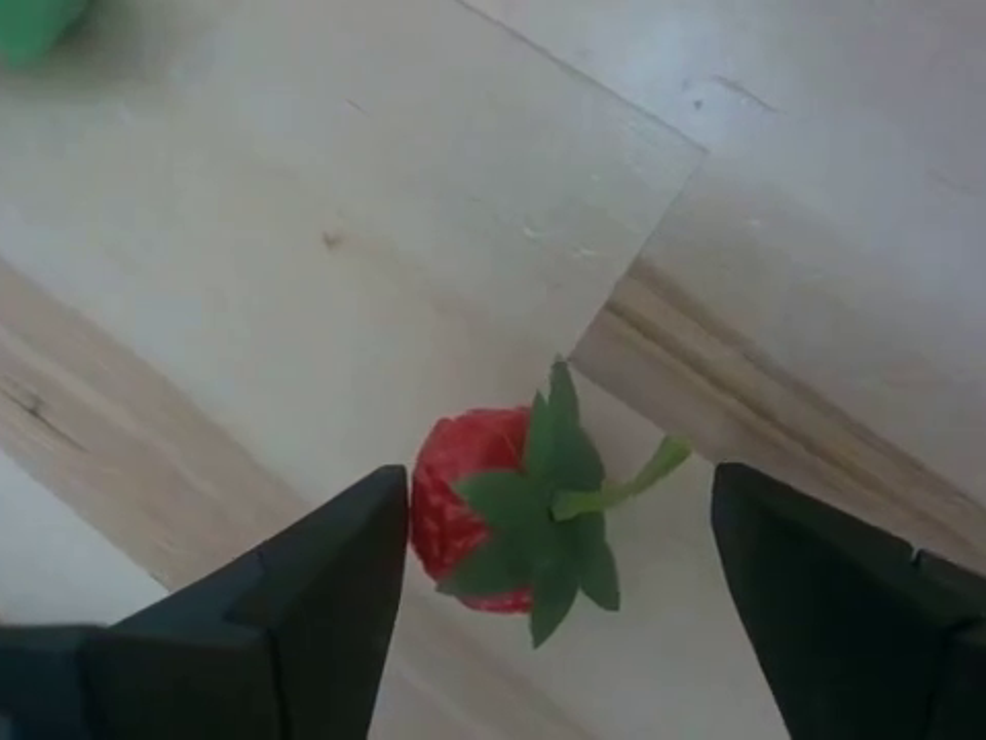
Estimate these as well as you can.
Question: How far do I shift left or right to line up with the strawberry at (494,516)? No need to be exact.
Answer: left by 11 millimeters

